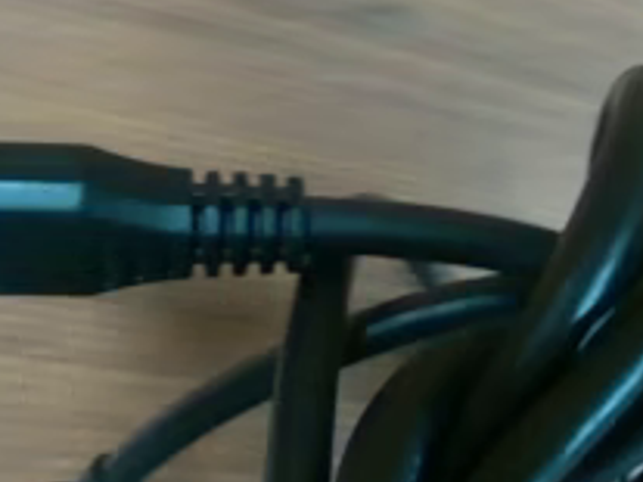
**Guess how far the point at column 119, row 309 is from the lens.
A) 18.2cm B) 3.8cm C) 8.4cm**
A) 18.2cm

**For this image, determine the depth of the point at column 66, row 446.
A) 17.8cm B) 68.0cm C) 34.7cm**
A) 17.8cm

**Guess how far the point at column 119, row 390 is from the lens.
A) 18.2cm B) 8.5cm C) 83.7cm D) 39.0cm**
A) 18.2cm

**Range to the point at column 570, row 1?
A) 12.2cm B) 6.6cm C) 22.6cm**
C) 22.6cm

**How much distance separates the camera from the point at column 461, row 166?
A) 13.1cm B) 34.8cm C) 21.4cm D) 56.7cm**
C) 21.4cm

**Using depth, how far is the point at column 119, row 390 from the point at column 66, row 446?**
1.3cm

**Is the point at column 200, row 10 more distant from the camera than 36cm?
A) No B) Yes**
A) No

**Find the depth of the point at column 560, row 284.
A) 4.7cm B) 9.3cm C) 2.4cm**
B) 9.3cm

